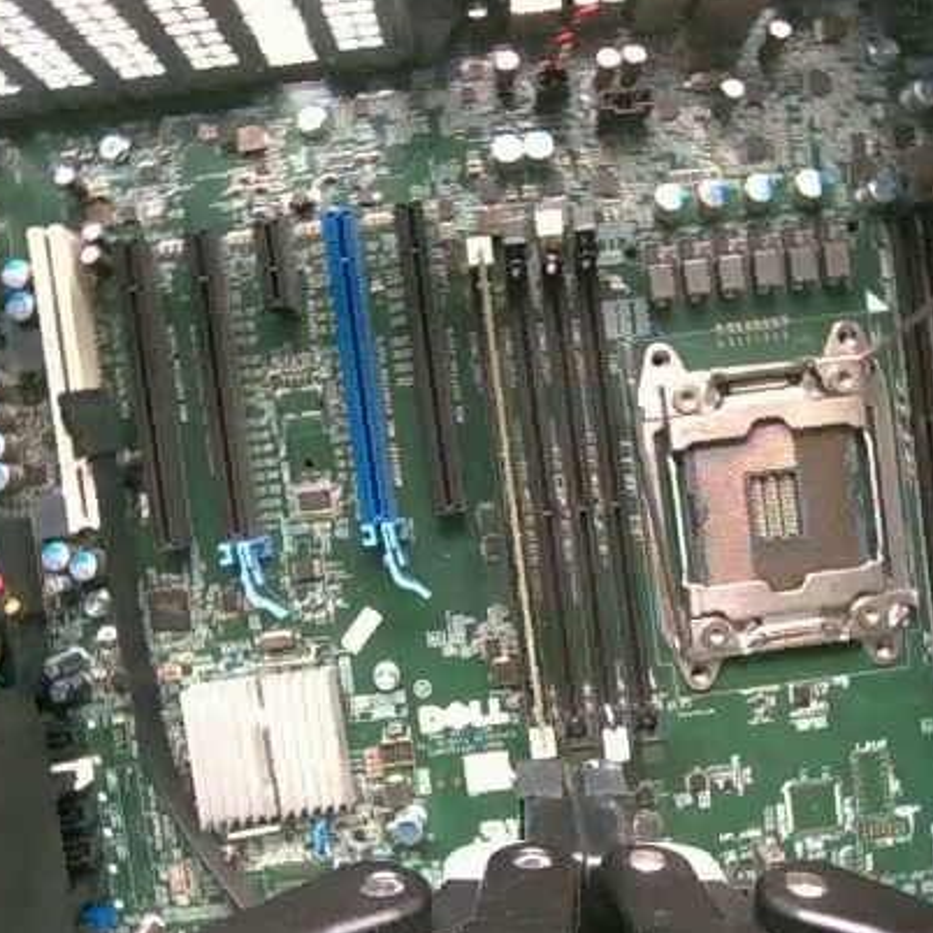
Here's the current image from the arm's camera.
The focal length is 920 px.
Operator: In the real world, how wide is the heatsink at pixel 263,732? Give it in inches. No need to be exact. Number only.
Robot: 2
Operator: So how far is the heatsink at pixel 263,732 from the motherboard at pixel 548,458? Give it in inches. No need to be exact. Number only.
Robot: 5
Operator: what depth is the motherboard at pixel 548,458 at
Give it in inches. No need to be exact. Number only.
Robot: 11
